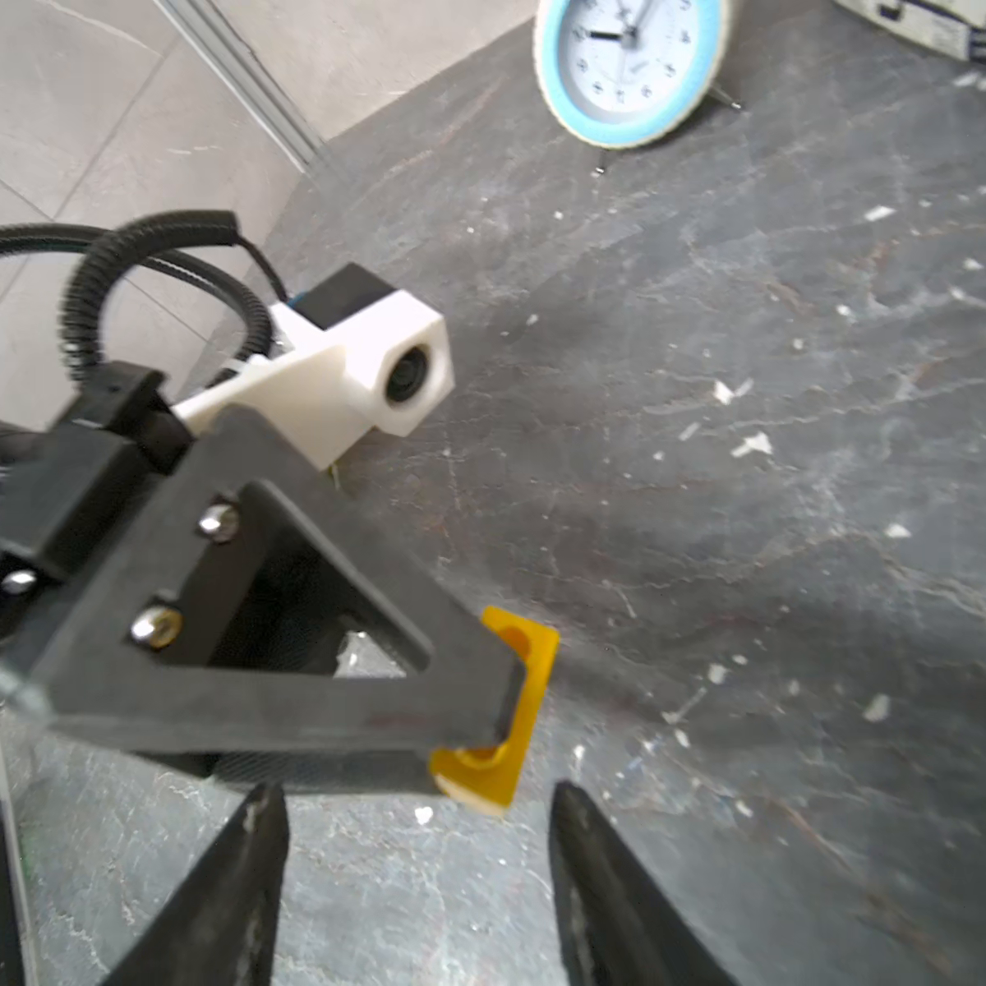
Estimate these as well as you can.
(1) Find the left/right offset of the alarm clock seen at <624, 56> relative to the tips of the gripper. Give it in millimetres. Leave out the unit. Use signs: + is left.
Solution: -89
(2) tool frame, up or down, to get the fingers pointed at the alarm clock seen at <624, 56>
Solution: up
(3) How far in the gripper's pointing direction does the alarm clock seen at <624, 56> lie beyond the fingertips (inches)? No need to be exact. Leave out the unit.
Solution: 10
